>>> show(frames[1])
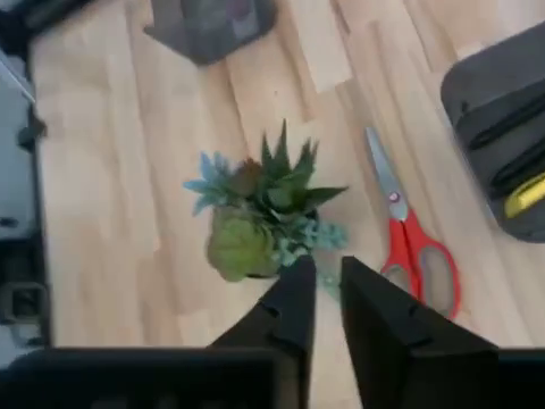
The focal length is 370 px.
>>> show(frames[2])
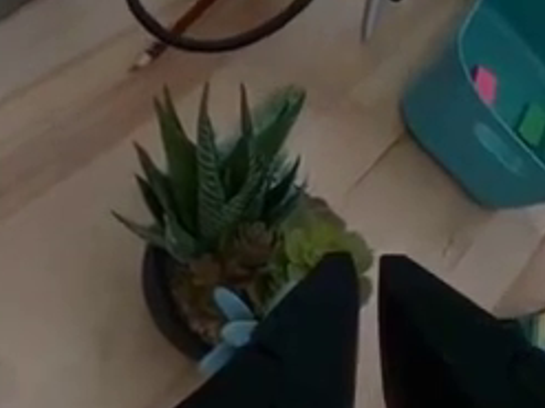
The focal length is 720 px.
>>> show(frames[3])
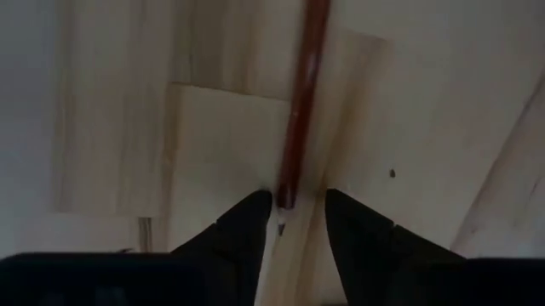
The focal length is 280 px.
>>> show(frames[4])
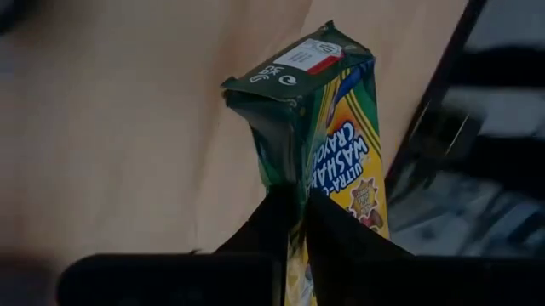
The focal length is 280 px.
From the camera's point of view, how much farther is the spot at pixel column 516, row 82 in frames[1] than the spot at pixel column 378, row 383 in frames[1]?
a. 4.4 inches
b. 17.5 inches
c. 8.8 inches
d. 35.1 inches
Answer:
c
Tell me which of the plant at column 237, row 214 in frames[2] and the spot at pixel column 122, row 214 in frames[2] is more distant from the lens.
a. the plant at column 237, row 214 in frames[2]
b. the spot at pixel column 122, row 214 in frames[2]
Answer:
b
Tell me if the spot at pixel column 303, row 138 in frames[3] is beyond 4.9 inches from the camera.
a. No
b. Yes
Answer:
a
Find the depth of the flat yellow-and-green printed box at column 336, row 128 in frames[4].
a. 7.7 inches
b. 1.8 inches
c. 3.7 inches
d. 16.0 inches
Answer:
c
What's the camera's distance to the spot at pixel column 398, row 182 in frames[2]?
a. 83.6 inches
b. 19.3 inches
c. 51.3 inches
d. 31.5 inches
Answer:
b
